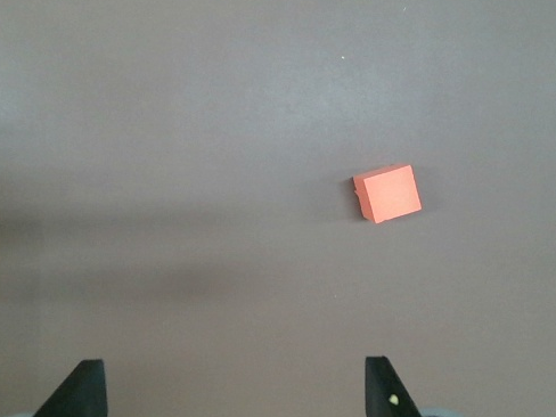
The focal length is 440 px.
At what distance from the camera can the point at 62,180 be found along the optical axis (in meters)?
0.58

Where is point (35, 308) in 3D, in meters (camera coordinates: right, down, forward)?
(-0.340, 0.140, 0.608)

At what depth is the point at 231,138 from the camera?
1.931 ft

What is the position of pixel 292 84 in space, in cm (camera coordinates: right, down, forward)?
(1.8, -16.4, 58.3)

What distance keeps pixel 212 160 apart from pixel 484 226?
39.0 cm

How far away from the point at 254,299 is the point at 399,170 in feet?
0.86

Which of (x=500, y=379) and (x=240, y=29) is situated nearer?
(x=240, y=29)

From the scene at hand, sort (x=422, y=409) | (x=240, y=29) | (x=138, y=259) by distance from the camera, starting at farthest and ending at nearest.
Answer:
(x=422, y=409), (x=138, y=259), (x=240, y=29)

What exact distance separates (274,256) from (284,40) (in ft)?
0.95

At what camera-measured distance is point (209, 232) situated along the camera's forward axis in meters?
0.60

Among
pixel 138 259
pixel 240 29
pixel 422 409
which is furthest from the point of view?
pixel 422 409

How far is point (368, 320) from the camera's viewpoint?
0.64 meters

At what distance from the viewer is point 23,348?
0.61 metres

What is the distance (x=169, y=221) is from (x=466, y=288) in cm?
43.1

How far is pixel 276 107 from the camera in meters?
0.59

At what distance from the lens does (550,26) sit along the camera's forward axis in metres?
0.59

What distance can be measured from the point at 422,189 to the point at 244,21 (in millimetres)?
329

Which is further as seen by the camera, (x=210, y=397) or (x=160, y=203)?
(x=210, y=397)

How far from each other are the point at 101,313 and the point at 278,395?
280 mm

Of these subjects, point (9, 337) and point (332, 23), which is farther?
point (9, 337)

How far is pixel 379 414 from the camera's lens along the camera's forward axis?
13.9 centimetres

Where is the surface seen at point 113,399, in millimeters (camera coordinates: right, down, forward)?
(-239, 277, 632)

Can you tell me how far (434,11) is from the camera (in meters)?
0.58
